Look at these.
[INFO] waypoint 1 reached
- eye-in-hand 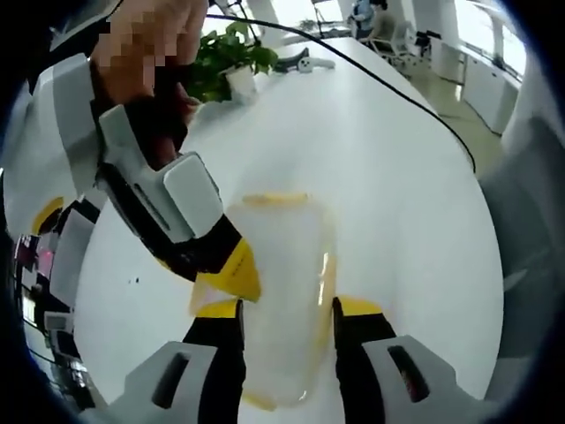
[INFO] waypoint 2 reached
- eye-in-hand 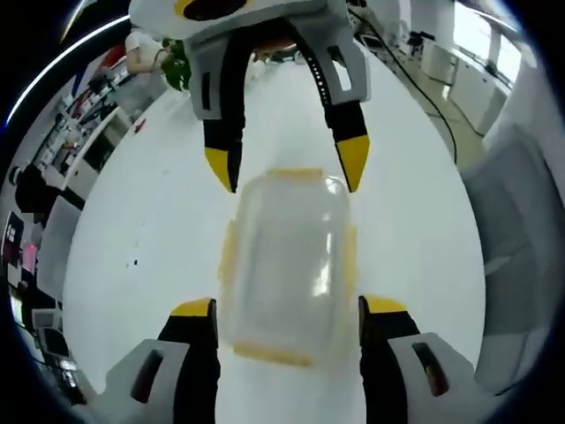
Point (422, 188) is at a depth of 0.23 m.
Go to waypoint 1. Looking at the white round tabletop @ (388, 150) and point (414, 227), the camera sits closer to point (414, 227).
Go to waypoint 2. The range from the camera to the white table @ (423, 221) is 0.21 m.
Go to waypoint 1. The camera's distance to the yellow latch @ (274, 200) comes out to 0.26 m.
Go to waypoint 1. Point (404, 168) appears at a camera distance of 0.23 m.
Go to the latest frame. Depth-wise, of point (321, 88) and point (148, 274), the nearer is point (321, 88).
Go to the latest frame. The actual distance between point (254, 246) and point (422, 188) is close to 0.26 m.
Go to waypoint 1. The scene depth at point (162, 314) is 0.21 m.
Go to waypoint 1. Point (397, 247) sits 0.18 m from the camera.
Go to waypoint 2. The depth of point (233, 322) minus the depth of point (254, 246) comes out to -0.04 m.
